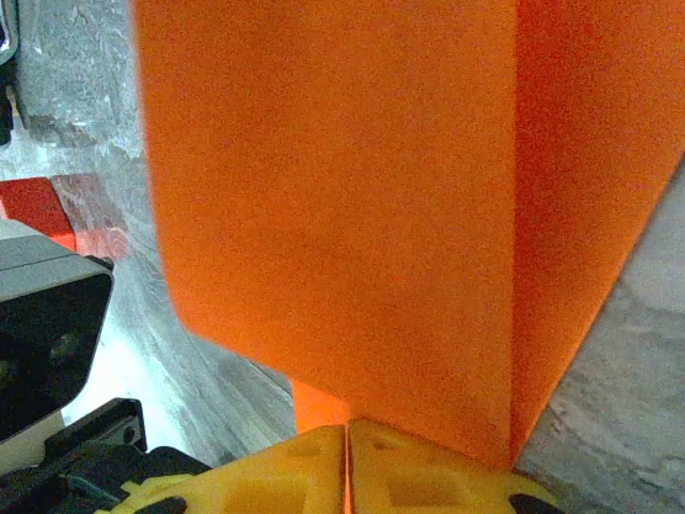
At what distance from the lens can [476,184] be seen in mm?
63

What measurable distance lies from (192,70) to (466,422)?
96 millimetres

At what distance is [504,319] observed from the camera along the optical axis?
0.064m

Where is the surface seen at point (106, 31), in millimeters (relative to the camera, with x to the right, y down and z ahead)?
(-82, -78, 167)

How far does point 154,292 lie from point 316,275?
11.8 centimetres

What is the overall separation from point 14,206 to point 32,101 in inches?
2.71

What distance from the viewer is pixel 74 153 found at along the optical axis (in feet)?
0.796

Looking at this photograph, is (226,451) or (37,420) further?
(226,451)

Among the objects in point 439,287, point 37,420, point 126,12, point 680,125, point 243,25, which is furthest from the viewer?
point 126,12

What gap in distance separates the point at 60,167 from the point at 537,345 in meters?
0.294

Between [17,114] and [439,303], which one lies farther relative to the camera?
[17,114]

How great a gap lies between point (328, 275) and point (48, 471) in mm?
105

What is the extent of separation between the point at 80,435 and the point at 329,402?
0.339 feet

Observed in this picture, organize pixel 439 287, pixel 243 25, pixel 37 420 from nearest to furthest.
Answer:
pixel 439 287, pixel 243 25, pixel 37 420

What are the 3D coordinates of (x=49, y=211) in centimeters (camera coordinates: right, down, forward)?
(-17.9, -2.8, 29.3)

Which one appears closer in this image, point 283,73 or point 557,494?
point 557,494

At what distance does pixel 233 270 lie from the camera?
4.50 inches

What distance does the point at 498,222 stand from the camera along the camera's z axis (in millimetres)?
62

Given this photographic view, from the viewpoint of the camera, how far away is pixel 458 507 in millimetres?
64

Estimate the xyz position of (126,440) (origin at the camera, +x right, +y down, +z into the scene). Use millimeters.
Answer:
(-76, 65, 168)

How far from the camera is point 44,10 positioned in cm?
22.7

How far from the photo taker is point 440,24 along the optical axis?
2.44 inches

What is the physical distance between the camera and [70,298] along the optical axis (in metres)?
0.115
